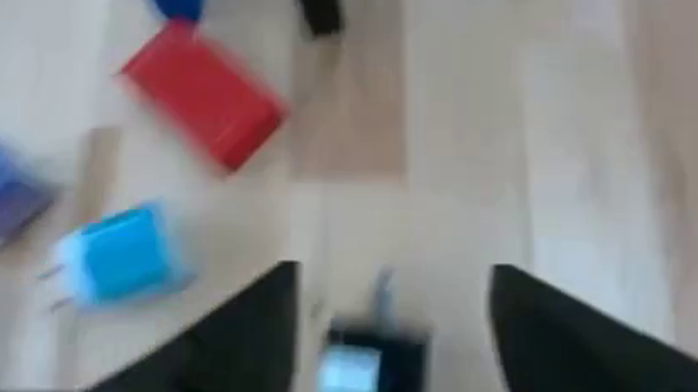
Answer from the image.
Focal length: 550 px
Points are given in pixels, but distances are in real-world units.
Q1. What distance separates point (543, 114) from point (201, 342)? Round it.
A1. Approximately 17 centimetres.

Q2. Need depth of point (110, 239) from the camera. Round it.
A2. Around 19 centimetres.

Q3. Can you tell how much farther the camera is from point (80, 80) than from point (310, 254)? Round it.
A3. 4 centimetres behind.

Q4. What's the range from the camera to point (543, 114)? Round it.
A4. Looks like 21 centimetres.

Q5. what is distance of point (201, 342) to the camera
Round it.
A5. Depth: 7 centimetres.

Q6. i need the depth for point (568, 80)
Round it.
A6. Point (568, 80) sits about 21 centimetres away.

